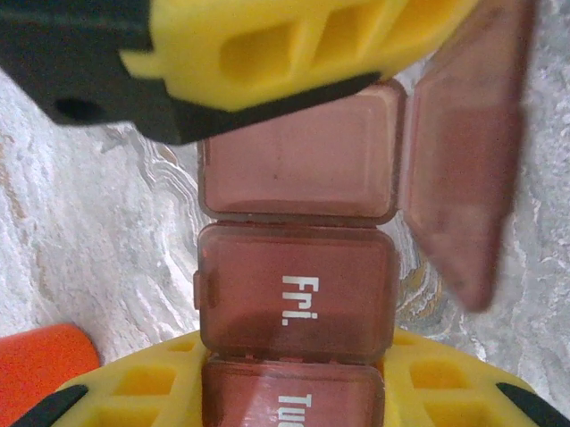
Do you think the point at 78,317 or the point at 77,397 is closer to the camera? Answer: Closer: the point at 77,397
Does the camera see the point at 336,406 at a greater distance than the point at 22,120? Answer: no
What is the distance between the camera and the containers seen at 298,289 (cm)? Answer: Roughly 6.6 cm from the viewpoint.
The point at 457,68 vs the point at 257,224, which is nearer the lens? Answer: The nearer one is the point at 257,224.
